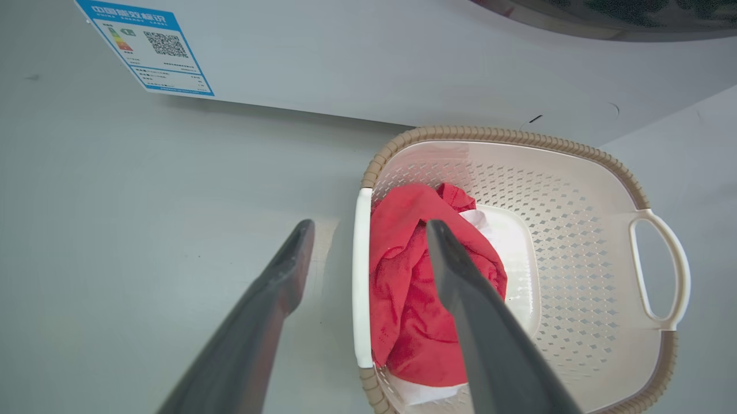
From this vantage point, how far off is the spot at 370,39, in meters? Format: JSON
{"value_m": 0.229}
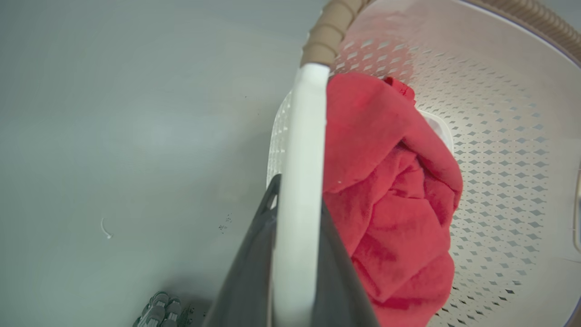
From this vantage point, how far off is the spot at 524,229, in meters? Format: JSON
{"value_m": 0.218}
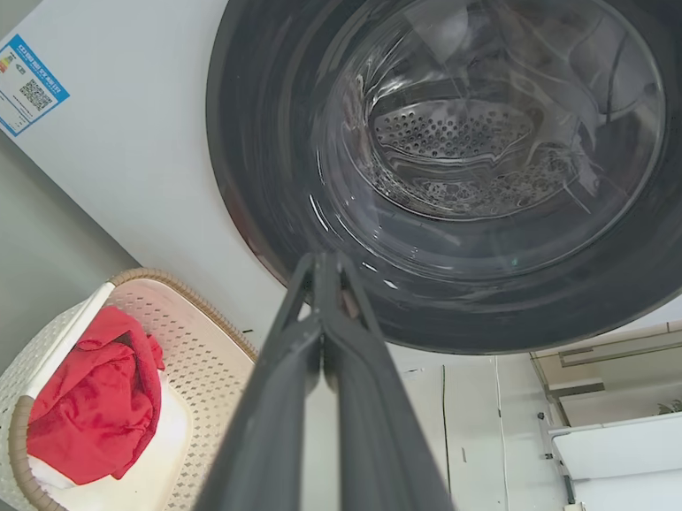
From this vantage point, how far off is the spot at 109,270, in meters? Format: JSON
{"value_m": 0.567}
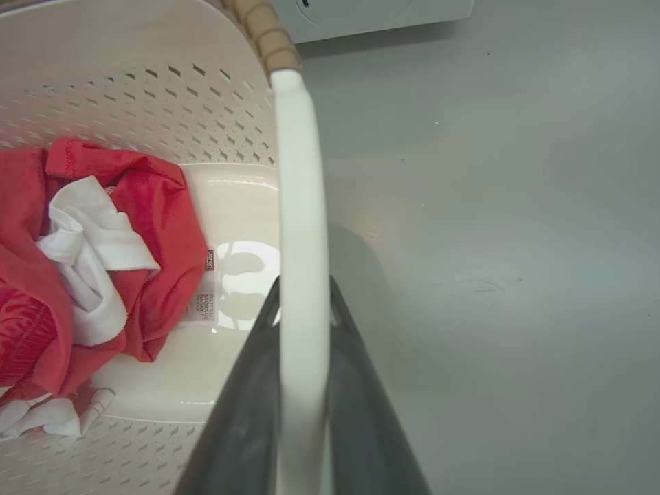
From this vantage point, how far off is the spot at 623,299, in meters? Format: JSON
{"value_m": 0.199}
